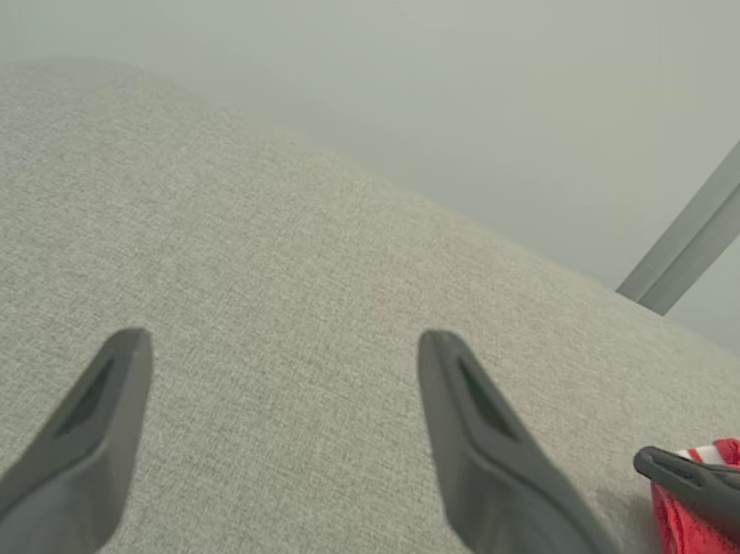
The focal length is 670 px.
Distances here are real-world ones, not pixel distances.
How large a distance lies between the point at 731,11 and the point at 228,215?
536 mm

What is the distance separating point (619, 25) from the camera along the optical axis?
669 mm

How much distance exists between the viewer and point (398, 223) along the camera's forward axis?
43.2 centimetres

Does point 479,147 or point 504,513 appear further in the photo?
point 479,147

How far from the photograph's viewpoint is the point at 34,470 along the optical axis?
0.07 m

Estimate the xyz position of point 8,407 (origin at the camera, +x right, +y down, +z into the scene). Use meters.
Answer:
(-0.117, 0.042, 0.201)

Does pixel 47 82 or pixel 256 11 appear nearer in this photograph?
pixel 47 82

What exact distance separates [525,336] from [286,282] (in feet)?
0.46

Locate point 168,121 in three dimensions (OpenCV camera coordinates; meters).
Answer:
(-0.125, -0.098, 0.410)

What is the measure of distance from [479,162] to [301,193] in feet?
1.25

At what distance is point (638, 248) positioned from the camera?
774 millimetres

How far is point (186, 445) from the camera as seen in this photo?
22.1 cm

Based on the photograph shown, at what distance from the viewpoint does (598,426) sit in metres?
0.34

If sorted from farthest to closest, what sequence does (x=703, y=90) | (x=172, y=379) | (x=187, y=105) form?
(x=703, y=90) → (x=187, y=105) → (x=172, y=379)

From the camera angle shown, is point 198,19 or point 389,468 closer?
point 389,468

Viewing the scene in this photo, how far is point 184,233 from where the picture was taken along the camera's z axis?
31.5cm

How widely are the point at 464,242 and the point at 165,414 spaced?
0.892 ft

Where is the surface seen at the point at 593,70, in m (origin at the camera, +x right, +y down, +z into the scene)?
(0.212, -0.198, 0.691)

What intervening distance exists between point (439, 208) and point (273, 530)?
31.9cm

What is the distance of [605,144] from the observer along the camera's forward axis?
2.382ft

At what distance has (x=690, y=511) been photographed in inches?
10.93

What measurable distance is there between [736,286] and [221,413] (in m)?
0.69

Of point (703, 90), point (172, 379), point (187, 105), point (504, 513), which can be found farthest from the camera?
point (703, 90)
